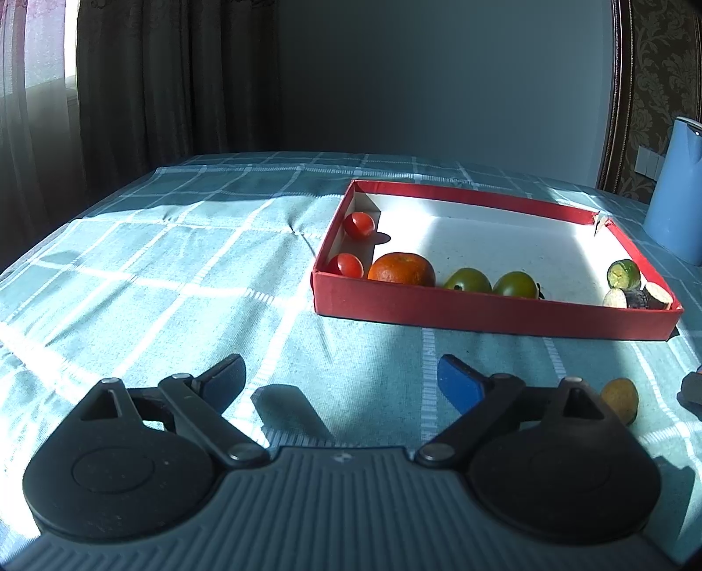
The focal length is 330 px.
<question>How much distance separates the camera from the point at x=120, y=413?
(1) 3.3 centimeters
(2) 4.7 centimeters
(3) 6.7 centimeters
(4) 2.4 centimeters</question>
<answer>3</answer>
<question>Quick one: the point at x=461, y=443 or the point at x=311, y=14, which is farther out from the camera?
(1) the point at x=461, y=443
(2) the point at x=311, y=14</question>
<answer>2</answer>
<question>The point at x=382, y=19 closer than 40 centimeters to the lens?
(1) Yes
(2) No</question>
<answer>2</answer>
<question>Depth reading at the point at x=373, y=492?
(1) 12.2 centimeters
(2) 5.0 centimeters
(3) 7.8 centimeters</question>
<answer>2</answer>
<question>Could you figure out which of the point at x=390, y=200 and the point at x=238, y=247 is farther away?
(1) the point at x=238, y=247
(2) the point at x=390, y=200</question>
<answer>2</answer>
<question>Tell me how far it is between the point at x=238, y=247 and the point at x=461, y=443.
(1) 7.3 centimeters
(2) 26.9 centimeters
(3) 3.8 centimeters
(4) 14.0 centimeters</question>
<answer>2</answer>
